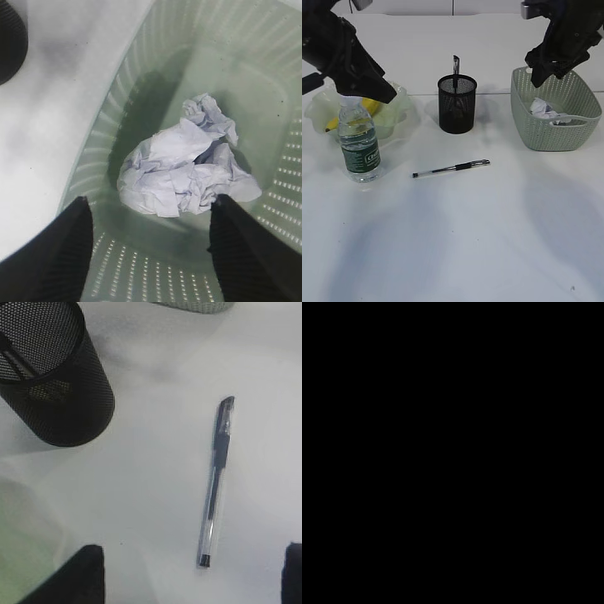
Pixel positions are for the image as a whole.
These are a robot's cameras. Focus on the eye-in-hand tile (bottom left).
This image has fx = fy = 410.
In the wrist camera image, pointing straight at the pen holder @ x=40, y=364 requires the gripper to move up.
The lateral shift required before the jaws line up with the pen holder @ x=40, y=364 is 12.8 cm left.
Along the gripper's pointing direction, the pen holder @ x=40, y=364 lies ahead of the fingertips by 25.6 cm.
